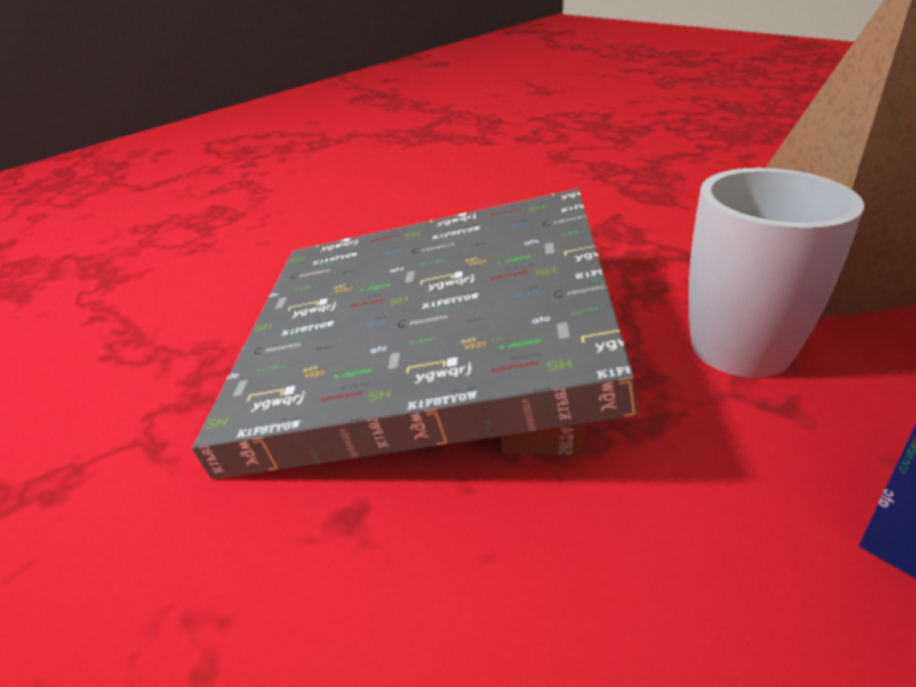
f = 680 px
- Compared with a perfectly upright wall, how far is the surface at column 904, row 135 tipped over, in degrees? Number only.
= 0
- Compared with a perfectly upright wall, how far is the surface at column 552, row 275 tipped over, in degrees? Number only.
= 78
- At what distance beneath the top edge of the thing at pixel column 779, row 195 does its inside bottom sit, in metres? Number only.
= 0.066
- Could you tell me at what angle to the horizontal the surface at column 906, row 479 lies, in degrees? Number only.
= 90
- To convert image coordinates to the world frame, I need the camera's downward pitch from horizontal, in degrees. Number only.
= 35
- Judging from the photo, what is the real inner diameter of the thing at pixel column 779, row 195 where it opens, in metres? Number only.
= 0.050
